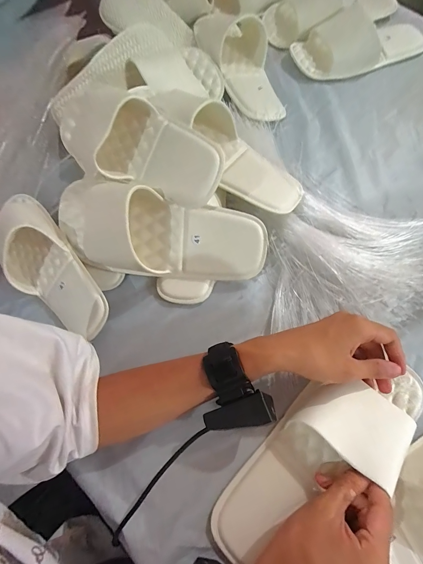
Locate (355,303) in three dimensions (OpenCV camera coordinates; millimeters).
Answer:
(181, 29, 339)

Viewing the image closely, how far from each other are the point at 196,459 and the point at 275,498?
0.307ft

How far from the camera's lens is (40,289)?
0.406 m

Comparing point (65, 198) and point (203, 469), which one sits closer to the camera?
point (203, 469)

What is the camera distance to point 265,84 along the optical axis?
524 mm

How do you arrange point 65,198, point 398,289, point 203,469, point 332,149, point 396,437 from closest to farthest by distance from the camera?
1. point 396,437
2. point 203,469
3. point 398,289
4. point 65,198
5. point 332,149

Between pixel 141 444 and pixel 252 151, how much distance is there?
1.367 feet

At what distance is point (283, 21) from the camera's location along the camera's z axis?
0.577m

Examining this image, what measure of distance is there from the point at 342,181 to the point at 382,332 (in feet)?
0.885

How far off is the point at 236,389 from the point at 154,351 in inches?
5.37

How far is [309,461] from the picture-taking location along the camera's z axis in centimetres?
27.9

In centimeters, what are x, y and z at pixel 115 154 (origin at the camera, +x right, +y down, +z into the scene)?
(-11.8, -15.5, 38.9)

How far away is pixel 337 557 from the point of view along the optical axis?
19.7 cm

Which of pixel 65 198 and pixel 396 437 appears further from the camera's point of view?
pixel 65 198

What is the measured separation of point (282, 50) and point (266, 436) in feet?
2.165

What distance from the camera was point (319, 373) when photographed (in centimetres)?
26.0

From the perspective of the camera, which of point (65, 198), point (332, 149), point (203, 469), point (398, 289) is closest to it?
point (203, 469)

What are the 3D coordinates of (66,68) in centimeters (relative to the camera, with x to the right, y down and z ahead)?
(-23.2, -33.9, 52.5)

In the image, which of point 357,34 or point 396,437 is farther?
point 357,34

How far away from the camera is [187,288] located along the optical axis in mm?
383

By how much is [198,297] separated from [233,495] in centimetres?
23.3

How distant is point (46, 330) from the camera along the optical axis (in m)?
0.292

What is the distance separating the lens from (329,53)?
530 mm
